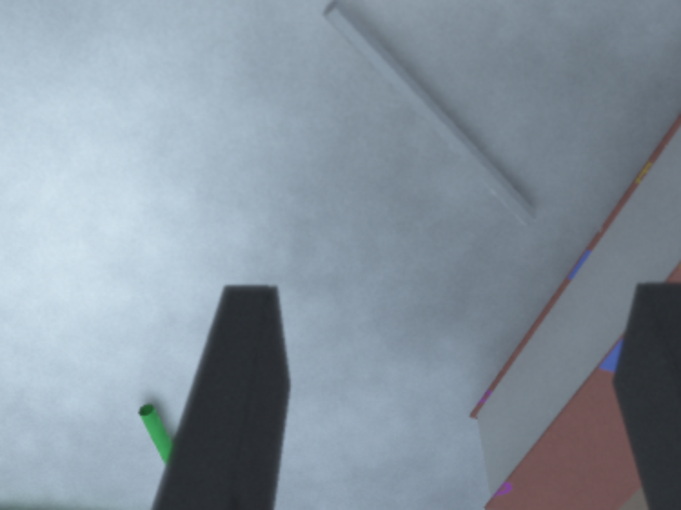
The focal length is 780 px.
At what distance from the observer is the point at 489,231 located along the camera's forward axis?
0.206 metres

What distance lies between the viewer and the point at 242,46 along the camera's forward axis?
0.173m

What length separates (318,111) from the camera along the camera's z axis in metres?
0.183

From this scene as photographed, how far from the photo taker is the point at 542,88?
179 millimetres

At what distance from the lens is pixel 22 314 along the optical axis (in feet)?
0.737

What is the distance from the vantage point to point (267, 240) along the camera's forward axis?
0.682 feet

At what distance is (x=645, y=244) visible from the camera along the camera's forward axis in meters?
0.185

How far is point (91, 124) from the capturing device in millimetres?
186

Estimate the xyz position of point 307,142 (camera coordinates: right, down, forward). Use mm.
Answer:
(-8, -27, 189)

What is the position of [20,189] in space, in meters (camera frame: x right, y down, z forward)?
(-0.077, -0.016, 0.198)

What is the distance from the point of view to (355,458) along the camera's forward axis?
26.8 centimetres
